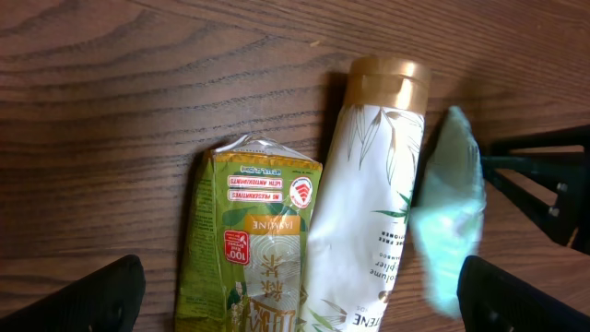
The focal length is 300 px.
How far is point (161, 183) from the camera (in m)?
0.156
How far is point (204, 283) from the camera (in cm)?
14.4
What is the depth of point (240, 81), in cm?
17.1
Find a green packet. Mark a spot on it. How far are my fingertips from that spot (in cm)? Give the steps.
Where the fingertips would meet: pixel (293, 272), depth ≈ 9.5 cm
Green packet: pixel (256, 176), depth ≈ 13.1 cm
Forward = object depth − fingertip depth = 13.1 − 9.5 = 3.6 cm
Right of the fingertips ≈ -1.6 cm
Down from the fingertips ≈ -2.9 cm
Distance = √(forward² + right² + down²) = √(3.6² + (-1.6)² + (-2.9)²) = 4.9 cm
